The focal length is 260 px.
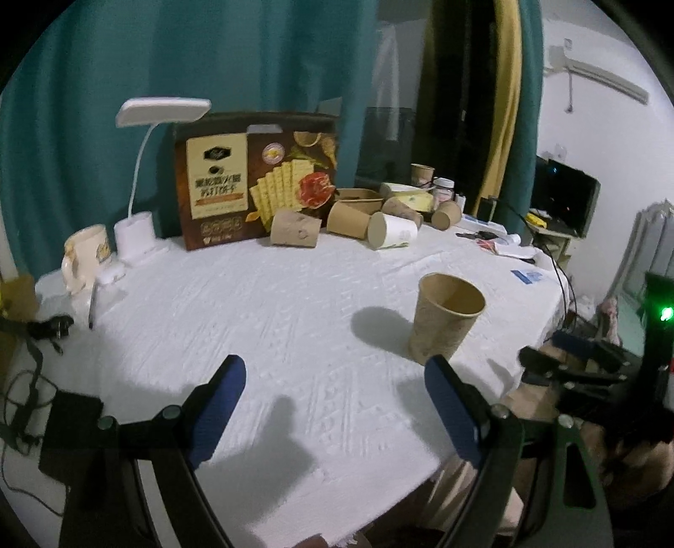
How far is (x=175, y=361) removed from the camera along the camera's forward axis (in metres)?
0.24

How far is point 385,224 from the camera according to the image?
18.82 inches

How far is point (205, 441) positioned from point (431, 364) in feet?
0.31

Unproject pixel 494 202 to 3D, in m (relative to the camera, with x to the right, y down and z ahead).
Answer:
(0.497, -0.263, 0.660)

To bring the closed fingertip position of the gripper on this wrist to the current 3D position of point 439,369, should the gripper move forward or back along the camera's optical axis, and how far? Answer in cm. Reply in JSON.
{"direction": "back", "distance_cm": 3.3}

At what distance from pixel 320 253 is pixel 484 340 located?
1.049 ft

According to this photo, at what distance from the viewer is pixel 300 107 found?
529mm

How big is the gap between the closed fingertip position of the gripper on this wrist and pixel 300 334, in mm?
175

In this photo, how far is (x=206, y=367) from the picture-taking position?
0.24 meters

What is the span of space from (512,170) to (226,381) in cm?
136.1

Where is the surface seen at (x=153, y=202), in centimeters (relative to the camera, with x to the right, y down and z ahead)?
(-42.1, -19.6, 46.7)

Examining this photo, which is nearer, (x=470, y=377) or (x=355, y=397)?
(x=355, y=397)

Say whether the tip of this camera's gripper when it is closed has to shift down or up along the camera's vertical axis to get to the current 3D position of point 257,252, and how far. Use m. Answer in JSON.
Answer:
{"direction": "up", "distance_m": 0.099}

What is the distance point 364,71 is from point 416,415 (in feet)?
2.32

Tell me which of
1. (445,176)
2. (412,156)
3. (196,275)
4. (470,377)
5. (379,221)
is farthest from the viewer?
(412,156)

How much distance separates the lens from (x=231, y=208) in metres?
0.46

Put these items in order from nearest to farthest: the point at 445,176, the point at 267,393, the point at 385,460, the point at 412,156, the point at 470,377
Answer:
the point at 385,460 < the point at 267,393 < the point at 470,377 < the point at 445,176 < the point at 412,156

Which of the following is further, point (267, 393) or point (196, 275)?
point (196, 275)

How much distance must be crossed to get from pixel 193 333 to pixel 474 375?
340mm

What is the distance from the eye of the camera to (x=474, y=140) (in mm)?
1015

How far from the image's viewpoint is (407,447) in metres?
0.19

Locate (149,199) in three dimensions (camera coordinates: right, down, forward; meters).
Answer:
(-0.425, -0.202, 0.457)

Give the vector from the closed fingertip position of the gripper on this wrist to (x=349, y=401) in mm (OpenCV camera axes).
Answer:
(15, 75, 99)

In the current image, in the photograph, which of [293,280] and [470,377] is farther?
[293,280]

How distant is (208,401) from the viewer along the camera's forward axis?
0.248ft

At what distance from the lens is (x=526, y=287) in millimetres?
440

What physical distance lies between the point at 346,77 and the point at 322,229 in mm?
397
